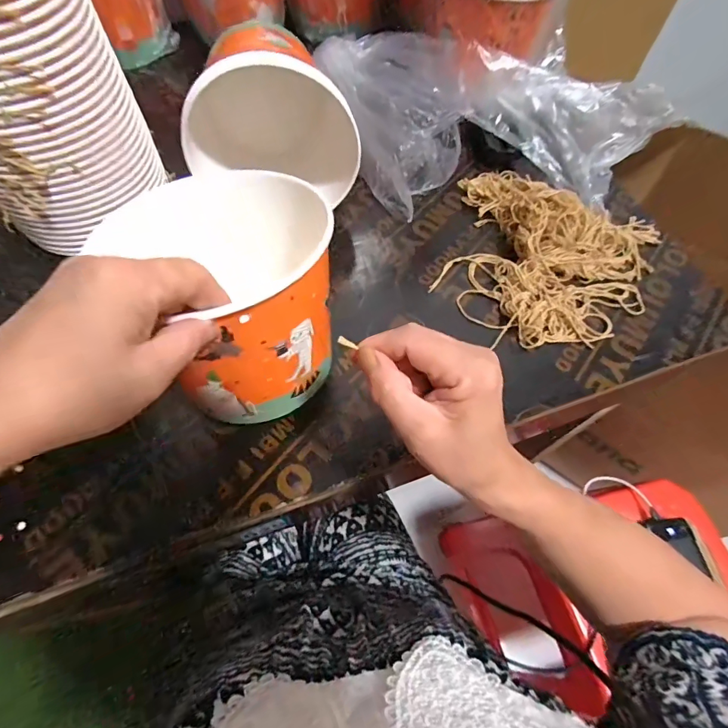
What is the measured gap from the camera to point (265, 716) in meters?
0.209

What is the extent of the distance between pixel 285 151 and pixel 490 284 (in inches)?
11.74

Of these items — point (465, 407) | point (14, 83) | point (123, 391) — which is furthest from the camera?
point (14, 83)

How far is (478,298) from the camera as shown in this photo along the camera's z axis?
44.1 centimetres

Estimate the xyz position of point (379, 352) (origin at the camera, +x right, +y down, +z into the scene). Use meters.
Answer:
(0.009, -0.006, 0.238)

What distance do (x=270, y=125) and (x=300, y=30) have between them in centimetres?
29.9

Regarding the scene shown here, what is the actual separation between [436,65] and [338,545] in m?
0.646

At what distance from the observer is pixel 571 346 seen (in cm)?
41.7

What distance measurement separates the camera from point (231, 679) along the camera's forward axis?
0.243m

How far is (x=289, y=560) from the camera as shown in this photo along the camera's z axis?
1.901 ft

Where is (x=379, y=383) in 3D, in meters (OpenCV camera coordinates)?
(0.009, 0.011, 0.232)

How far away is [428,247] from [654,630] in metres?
0.386

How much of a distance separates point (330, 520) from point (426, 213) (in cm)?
41.0

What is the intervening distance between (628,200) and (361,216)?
0.329 meters

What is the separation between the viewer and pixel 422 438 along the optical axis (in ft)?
0.745

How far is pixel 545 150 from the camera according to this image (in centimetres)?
51.7

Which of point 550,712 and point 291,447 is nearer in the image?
point 550,712

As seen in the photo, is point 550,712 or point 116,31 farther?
point 116,31

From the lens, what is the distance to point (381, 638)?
0.949ft

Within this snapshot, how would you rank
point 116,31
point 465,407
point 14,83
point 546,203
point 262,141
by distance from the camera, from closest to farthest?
point 465,407 → point 14,83 → point 546,203 → point 262,141 → point 116,31

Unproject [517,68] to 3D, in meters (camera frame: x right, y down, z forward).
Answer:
(0.198, -0.380, 0.535)

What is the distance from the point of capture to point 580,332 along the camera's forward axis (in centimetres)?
41.9

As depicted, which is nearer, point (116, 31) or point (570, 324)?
point (570, 324)
